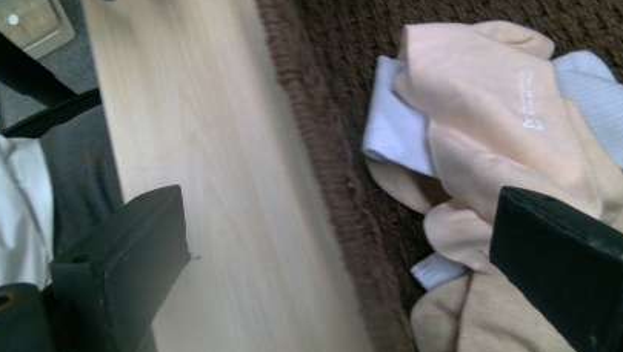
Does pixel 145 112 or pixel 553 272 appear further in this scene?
pixel 145 112

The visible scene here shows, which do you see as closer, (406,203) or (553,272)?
(553,272)

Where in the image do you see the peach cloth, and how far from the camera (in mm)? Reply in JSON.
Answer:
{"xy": [489, 123], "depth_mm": 171}

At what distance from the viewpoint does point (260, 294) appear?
0.235 m

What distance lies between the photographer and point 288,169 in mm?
247

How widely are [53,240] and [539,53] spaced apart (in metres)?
0.445

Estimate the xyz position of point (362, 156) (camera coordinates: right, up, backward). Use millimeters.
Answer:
(35, 14, -233)

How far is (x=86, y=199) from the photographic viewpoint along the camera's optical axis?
35.4 cm

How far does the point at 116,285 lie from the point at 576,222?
9.4cm

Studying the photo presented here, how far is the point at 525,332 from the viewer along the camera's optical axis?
0.578ft

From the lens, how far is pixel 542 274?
0.077 metres

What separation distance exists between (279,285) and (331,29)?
7.65 inches

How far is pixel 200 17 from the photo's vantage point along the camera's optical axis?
11.26 inches

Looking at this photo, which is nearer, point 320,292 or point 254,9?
point 320,292

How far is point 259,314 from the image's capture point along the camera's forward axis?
0.764 ft

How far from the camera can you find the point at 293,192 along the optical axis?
9.59 inches

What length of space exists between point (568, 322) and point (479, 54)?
6.40 inches

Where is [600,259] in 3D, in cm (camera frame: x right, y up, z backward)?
(5.4, -1.5, -6.2)
